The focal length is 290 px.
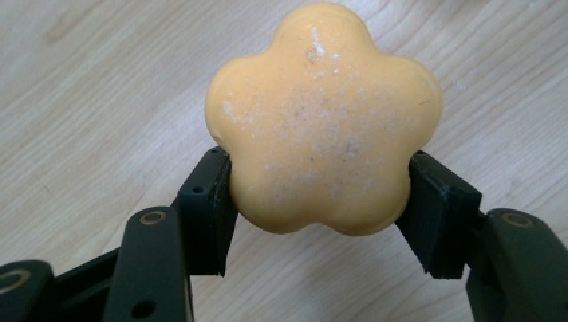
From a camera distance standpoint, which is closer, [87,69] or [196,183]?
[196,183]

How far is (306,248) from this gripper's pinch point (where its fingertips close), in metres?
0.058

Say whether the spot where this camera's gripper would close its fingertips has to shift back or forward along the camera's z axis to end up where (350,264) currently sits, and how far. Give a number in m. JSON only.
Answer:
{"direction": "forward", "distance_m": 0.038}

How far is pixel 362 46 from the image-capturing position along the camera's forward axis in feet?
0.252

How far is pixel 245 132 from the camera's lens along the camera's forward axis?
0.259 feet

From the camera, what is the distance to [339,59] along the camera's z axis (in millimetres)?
75

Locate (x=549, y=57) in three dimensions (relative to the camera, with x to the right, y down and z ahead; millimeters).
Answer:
(117, -46, 128)

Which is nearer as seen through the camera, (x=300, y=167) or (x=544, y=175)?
(x=300, y=167)

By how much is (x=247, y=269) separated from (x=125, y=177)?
0.081 m

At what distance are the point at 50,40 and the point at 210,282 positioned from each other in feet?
0.497

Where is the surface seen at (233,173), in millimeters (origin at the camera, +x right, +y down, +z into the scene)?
(-14, 4, 84)

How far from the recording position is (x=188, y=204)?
71mm

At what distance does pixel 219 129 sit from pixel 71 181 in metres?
0.125

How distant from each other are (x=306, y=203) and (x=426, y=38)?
0.103 metres

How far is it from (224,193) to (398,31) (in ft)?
0.358

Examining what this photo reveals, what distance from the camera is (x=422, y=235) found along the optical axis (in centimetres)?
8.0

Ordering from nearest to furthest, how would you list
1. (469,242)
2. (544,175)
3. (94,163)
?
1. (469,242)
2. (544,175)
3. (94,163)

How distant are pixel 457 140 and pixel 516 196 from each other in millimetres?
39

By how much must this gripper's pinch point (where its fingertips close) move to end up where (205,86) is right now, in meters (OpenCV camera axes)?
(-0.048, -0.039, 0.031)

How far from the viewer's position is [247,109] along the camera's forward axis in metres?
0.079

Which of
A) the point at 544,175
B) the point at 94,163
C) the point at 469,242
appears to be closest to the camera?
the point at 469,242

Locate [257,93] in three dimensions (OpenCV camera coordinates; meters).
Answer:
(-0.007, -0.018, 0.078)

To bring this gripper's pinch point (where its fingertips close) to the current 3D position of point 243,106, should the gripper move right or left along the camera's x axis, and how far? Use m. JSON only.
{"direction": "left", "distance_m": 0.021}

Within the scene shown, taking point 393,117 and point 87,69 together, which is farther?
point 87,69

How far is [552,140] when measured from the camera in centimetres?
13.2

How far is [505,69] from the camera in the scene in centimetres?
13.0

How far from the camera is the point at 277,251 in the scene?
0.153 meters
